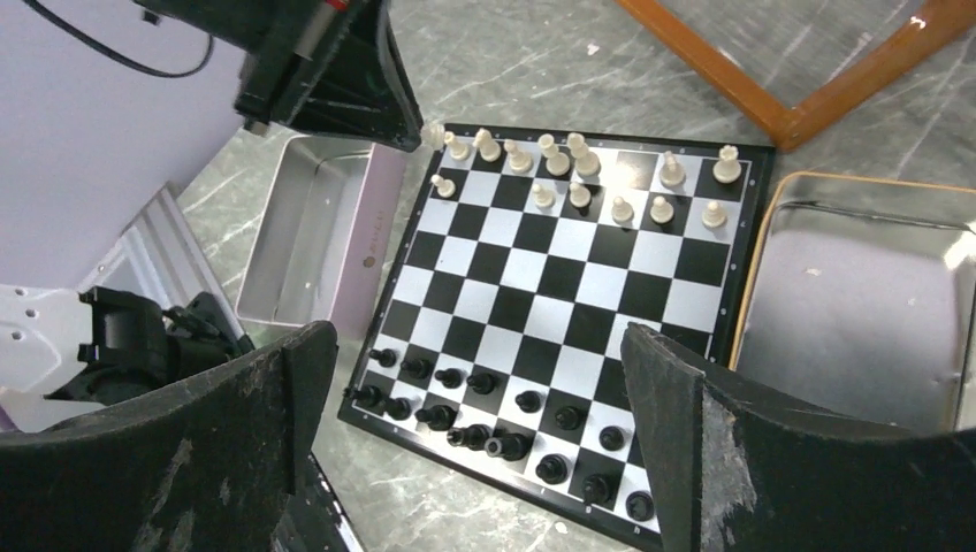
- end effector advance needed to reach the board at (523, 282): 6.5 in
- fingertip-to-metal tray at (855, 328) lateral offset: 9.0 in right
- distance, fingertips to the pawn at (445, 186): 12.1 in
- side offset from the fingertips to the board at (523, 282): 1.0 in right
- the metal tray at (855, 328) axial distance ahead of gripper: 3.6 in
